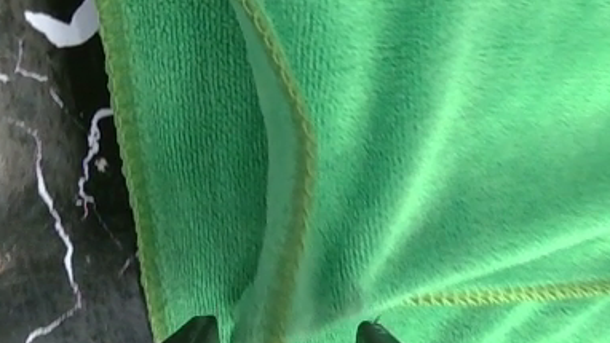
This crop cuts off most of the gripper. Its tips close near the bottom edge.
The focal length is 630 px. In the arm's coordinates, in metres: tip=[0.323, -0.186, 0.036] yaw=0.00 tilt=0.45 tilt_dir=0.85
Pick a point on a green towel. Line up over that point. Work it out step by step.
Green towel: at (478, 109)
Going straight down, the gripper lands at: (285, 332)
Gap right in the image ≈ 0.054 m
Gap up in the image ≈ 0.046 m
Image right, in the arm's axes = (cos(yaw), sin(yaw)) = (cos(0.00), sin(0.00)) = (1.000, 0.000)
Image up, in the arm's axes = (-sin(yaw), cos(yaw)) = (0.000, 1.000)
Move = gap right * image right + gap up * image up = 0.054 * (1.000, 0.000) + 0.046 * (0.000, 1.000) = (0.054, 0.046) m
New position = tip + move = (0.323, -0.186) + (0.054, 0.046) = (0.377, -0.140) m
Length of the move = sqrt(0.054^2 + 0.046^2) = 0.071 m
Lined up to begin with (within 0.02 m)? 0.071 >= 0.02, so no
